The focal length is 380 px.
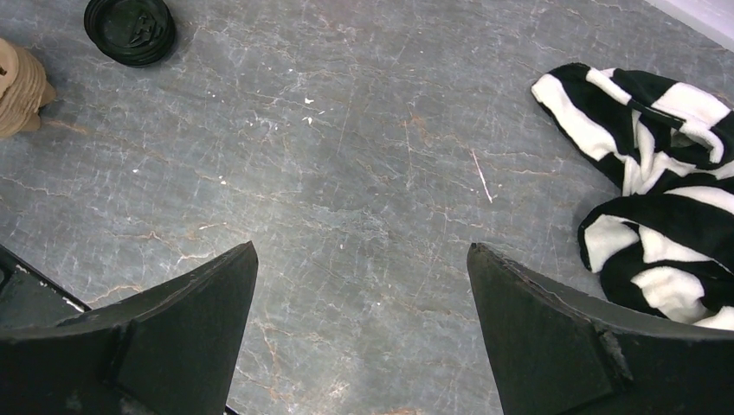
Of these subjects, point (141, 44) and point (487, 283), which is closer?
point (487, 283)

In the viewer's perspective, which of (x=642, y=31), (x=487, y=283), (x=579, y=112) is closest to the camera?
(x=487, y=283)

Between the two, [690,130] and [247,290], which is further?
[690,130]

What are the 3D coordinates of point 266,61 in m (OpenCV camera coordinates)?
(-0.124, -0.185, 0.468)

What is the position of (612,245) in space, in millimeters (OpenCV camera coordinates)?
(280, 41, 420)

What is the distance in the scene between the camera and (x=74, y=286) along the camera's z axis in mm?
439

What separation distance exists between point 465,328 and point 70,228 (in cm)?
48.5

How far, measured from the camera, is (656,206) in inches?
15.01

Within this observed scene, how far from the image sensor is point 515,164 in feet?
1.489

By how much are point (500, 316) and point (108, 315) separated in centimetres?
10.3

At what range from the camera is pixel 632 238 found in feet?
1.361

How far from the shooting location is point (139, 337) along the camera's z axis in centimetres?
7.2

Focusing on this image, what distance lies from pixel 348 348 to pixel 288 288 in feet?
0.323

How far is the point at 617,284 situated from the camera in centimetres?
41.9

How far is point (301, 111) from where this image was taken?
461mm

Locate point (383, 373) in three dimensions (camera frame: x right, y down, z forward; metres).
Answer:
(0.020, 0.189, 0.428)

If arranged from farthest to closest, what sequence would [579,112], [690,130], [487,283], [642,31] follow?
[642,31], [579,112], [690,130], [487,283]

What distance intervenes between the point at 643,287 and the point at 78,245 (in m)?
0.652

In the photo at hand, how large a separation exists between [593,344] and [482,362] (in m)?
0.403

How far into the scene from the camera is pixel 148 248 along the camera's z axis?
44.4 centimetres

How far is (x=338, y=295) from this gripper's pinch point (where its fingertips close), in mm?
302

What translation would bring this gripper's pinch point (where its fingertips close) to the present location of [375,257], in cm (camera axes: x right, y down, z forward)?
(1.3, 4.1, 29.3)

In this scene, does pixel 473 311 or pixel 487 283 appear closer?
pixel 487 283

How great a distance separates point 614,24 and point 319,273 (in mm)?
487

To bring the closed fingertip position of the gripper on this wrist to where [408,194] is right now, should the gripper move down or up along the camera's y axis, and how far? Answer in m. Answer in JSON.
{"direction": "up", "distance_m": 0.033}

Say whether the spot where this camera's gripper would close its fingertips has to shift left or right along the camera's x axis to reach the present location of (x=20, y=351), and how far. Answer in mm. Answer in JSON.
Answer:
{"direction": "left", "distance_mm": 43}

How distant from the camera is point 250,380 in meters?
0.428
